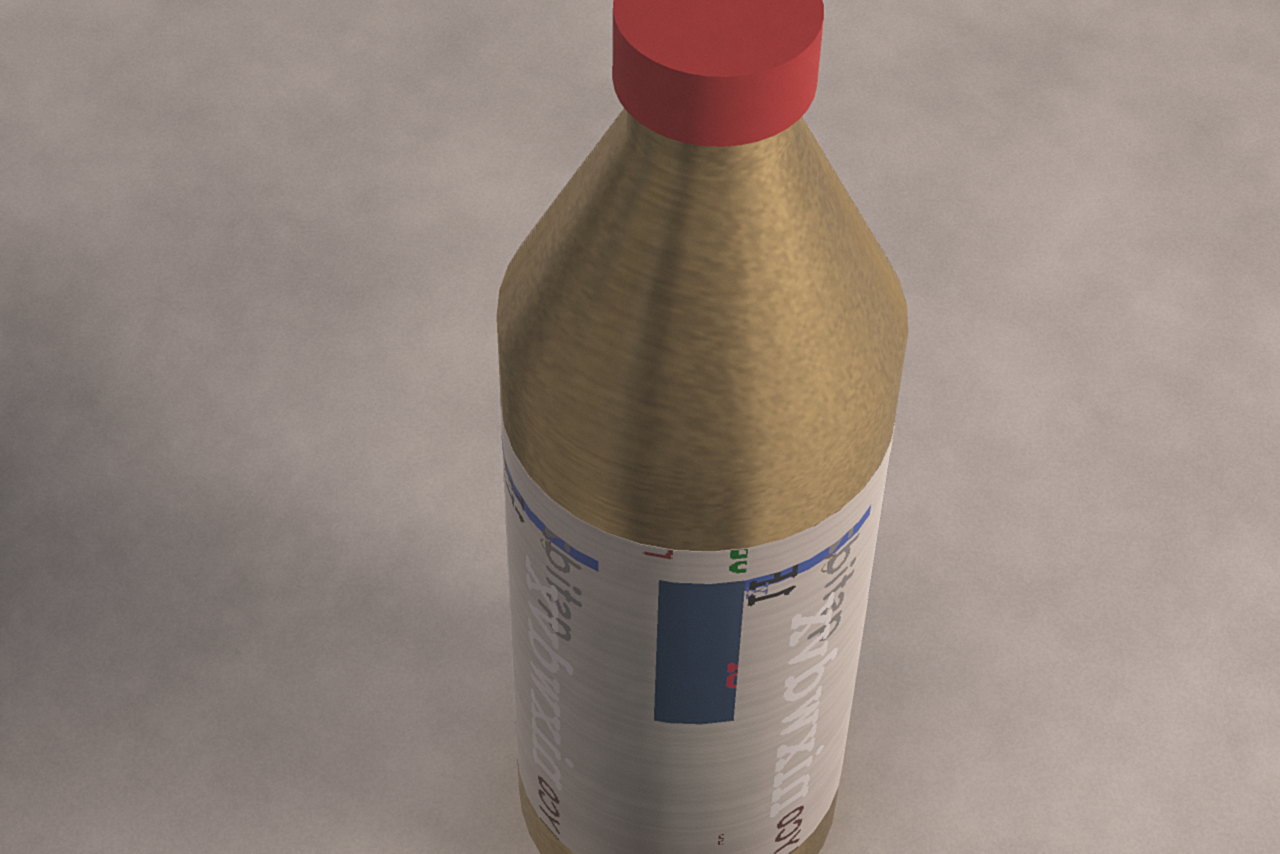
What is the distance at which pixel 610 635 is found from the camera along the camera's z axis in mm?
391

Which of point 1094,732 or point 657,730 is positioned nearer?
point 657,730

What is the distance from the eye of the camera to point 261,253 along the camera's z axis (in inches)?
22.93

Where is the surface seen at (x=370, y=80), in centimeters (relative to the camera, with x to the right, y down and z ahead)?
(-7.3, -9.4, 62.6)

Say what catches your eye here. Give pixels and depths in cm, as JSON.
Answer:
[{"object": "bottle", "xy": [695, 450], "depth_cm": 35.1}]

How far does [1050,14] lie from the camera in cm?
64.8

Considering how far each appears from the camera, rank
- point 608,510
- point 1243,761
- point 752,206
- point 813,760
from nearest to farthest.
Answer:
point 752,206
point 608,510
point 813,760
point 1243,761

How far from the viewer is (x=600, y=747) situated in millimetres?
420

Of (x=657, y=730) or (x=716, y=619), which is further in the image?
(x=657, y=730)

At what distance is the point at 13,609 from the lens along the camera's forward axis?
51.0 centimetres

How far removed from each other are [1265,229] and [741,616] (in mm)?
268

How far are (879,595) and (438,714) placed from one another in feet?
0.335

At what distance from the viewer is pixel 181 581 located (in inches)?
20.30

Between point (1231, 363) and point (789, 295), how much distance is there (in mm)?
251

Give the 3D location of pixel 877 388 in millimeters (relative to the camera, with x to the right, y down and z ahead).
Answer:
(37, -6, 361)

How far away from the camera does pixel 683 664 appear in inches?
15.45

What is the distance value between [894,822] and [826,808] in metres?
0.024

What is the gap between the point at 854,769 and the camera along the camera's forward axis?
487 mm
